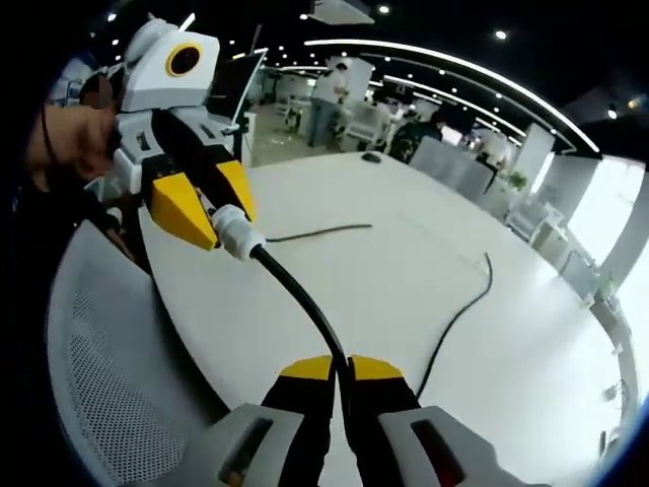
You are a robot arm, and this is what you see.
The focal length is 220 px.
The front-to-back separation from the gland at (236, 234) back to the spot at (287, 155) is 2.776 meters.
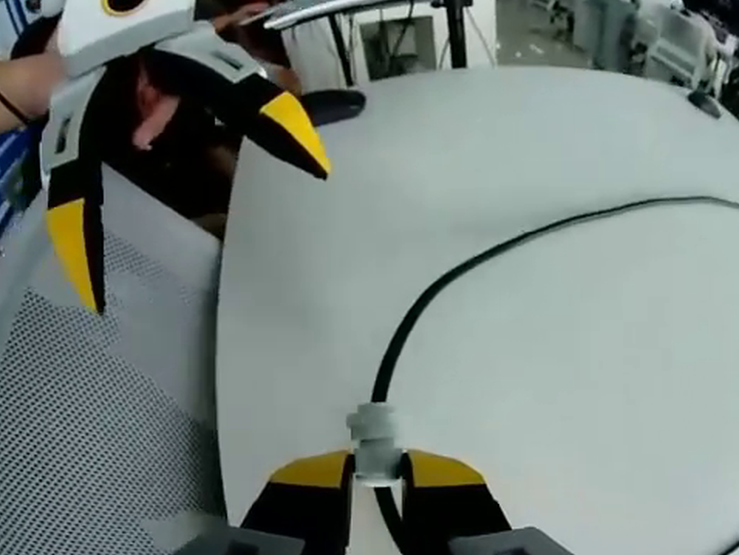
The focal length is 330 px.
The front-to-back separation from the gland at (376, 430) back to the spot at (469, 27) is 1.229 meters.
